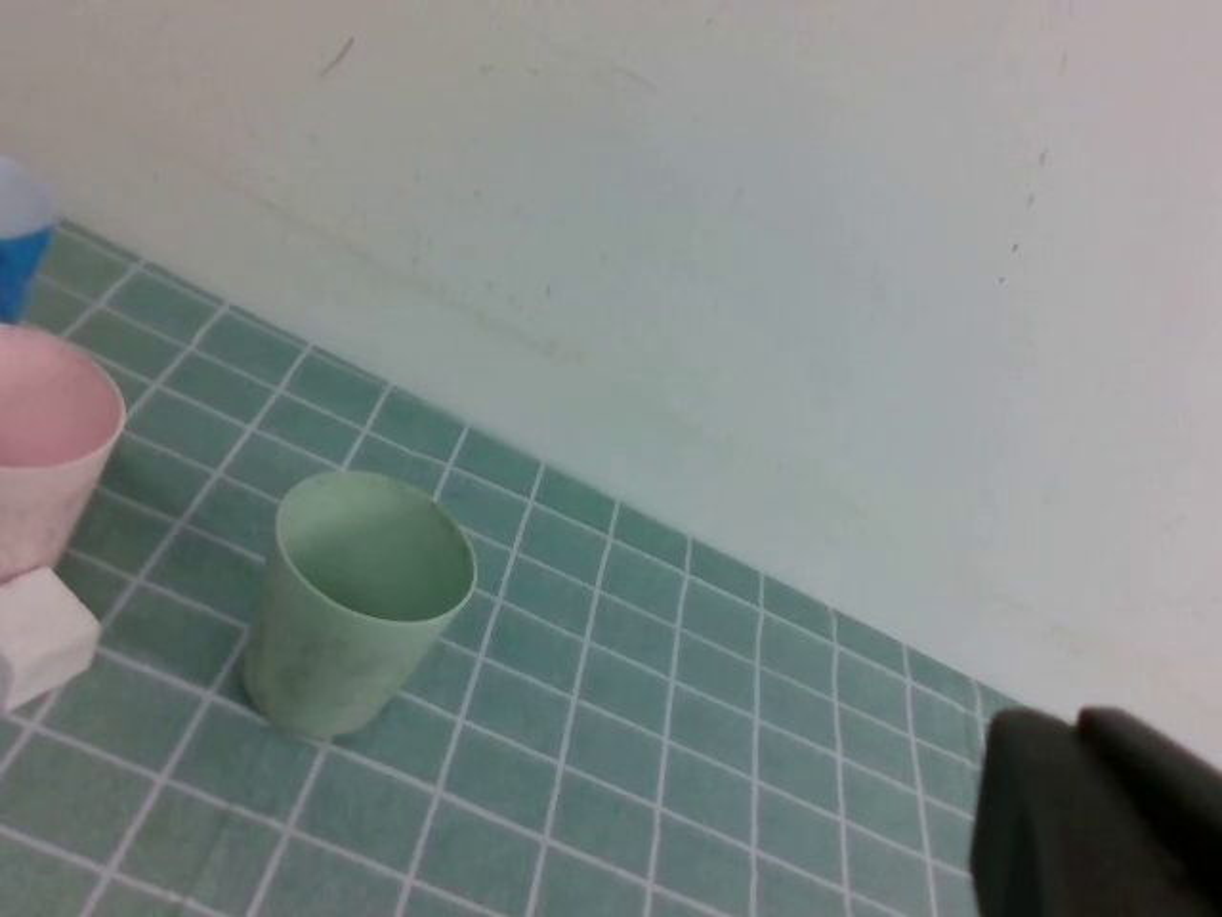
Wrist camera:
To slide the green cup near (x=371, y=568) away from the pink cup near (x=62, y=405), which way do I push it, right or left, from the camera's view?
right
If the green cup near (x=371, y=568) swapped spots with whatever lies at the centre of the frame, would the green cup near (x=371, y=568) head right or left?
right
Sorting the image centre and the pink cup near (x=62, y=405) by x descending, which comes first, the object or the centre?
the centre
